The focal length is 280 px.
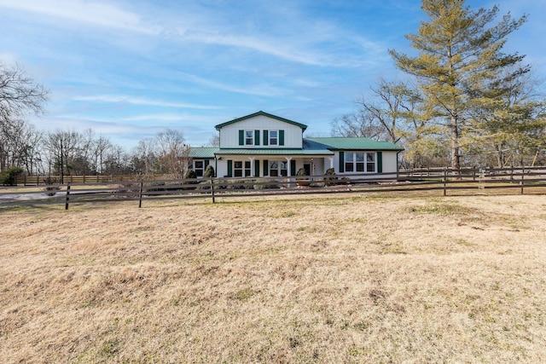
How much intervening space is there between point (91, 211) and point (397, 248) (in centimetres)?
1055

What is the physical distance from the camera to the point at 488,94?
18.2 metres

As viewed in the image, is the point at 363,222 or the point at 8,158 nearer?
the point at 363,222

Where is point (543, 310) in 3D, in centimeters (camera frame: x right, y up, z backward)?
(298, -142, -306)

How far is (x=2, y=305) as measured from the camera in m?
3.44

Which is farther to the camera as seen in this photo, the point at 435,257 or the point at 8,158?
the point at 8,158

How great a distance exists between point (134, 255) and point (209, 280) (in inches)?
77.7

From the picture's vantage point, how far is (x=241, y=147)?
21.4 metres

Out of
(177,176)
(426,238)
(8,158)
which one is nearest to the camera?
(426,238)

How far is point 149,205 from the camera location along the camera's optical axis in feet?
39.5

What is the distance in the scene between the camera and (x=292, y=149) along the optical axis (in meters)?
21.5

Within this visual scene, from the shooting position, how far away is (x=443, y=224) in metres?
6.93

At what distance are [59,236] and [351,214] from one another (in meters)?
7.70

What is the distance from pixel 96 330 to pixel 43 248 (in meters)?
3.98

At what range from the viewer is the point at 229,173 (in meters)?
21.5

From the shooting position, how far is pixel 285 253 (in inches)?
199

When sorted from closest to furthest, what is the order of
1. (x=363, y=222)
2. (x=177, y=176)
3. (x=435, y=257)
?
(x=435, y=257) → (x=363, y=222) → (x=177, y=176)

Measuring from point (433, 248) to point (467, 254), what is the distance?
0.54m

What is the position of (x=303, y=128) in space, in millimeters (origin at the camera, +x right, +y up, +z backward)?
(2401, 4261, -22031)

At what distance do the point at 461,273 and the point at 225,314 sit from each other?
133 inches

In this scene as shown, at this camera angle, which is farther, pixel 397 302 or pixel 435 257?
pixel 435 257

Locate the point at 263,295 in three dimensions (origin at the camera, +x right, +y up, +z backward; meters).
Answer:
(-0.13, -1.45, -3.55)

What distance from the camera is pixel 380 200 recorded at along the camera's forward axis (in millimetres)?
11258
